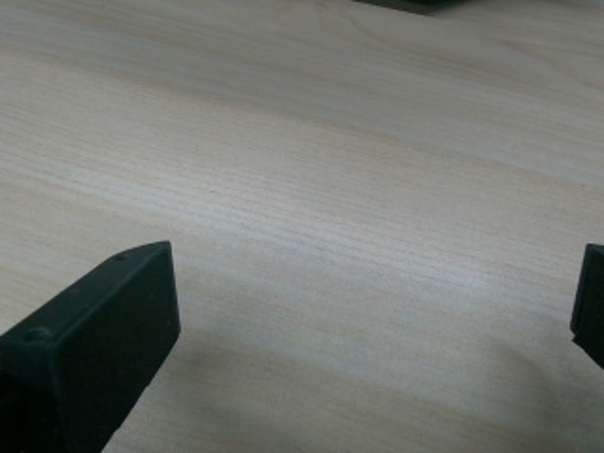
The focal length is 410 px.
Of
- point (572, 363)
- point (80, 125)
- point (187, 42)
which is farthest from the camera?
point (187, 42)

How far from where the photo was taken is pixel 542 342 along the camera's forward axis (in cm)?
12.5

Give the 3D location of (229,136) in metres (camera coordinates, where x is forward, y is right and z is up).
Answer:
(0.174, -0.030, 0.037)

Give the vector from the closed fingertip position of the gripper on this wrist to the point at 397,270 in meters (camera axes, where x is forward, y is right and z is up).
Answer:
(0.028, 0.015, -0.009)

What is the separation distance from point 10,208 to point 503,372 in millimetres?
177

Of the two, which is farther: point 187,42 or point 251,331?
point 187,42

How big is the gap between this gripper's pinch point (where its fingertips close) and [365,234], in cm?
3.6

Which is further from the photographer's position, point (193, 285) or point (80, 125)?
point (80, 125)

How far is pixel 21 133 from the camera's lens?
17.4cm

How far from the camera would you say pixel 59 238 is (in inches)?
5.85

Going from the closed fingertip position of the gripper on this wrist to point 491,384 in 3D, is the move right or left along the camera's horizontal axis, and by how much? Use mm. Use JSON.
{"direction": "right", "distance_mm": 39}

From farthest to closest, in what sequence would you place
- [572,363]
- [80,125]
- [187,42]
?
[187,42]
[80,125]
[572,363]

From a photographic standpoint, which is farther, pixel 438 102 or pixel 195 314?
pixel 438 102

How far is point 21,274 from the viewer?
0.464ft

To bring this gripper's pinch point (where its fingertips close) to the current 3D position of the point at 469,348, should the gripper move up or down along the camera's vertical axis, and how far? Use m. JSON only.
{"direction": "down", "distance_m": 0.032}

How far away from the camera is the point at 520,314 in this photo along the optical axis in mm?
130

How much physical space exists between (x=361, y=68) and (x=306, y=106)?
0.036 m

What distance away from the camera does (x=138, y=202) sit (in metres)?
0.156

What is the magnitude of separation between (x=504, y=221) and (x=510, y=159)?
33 mm

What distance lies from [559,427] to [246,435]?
0.089m

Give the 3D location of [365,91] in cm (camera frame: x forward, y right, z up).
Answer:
(18.8, 3.0, 6.3)

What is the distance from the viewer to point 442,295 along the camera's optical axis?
0.134m

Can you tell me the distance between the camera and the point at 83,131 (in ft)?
0.569

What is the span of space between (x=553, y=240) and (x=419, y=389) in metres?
0.077

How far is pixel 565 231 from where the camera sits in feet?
0.480

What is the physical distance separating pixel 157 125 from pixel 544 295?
0.531 feet

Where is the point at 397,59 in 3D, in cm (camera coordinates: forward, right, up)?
(19.9, 4.7, 8.2)
